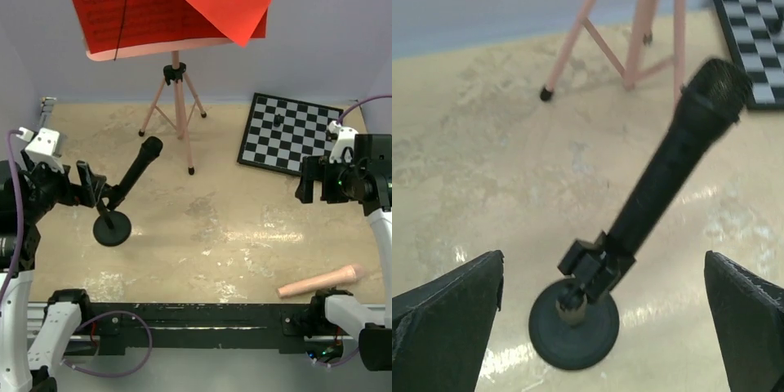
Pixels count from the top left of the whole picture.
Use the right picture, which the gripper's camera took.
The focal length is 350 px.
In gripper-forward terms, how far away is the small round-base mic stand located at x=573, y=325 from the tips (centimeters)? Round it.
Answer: 8 cm.
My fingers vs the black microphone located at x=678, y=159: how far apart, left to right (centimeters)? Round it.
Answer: Right 5 cm.
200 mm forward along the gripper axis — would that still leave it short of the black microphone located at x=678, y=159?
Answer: No.
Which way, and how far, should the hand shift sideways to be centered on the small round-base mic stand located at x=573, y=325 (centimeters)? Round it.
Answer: Left 5 cm.
